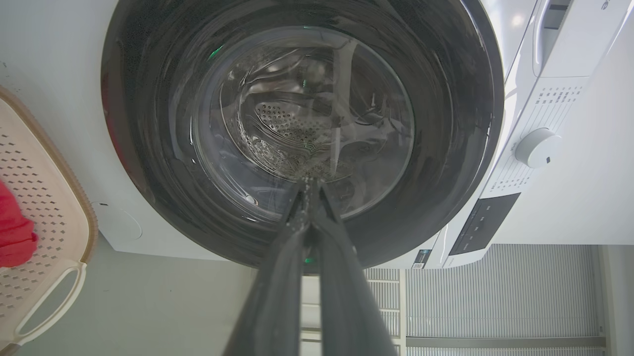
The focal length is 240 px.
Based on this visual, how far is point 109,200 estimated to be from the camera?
1.453ft

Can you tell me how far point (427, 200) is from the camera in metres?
0.35

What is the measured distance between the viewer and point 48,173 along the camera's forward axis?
32.4 centimetres

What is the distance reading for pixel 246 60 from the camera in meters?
0.30

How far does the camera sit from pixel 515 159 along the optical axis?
0.36 m

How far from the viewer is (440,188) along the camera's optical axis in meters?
0.33

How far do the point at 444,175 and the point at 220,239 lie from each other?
0.36 meters

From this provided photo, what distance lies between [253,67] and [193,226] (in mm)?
269

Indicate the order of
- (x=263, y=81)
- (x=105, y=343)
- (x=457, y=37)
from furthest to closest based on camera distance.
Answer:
(x=105, y=343) > (x=263, y=81) > (x=457, y=37)

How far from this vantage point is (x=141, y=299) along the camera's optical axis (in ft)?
2.13

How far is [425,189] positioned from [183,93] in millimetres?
348

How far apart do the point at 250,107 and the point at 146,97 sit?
130 mm

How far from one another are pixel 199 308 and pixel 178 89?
0.94m

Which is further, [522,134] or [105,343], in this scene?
[105,343]

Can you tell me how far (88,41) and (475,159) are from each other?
51.2cm

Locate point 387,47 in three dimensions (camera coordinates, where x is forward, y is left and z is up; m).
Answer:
(0.258, -0.075, 0.132)

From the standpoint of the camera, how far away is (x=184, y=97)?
0.31m

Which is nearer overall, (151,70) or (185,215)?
(151,70)

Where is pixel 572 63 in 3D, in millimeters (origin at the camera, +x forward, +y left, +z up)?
(283, -318, 133)

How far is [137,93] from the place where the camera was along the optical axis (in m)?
0.29

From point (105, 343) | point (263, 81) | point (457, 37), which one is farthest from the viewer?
point (105, 343)

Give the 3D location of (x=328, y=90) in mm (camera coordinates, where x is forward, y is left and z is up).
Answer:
(331, -15, 108)
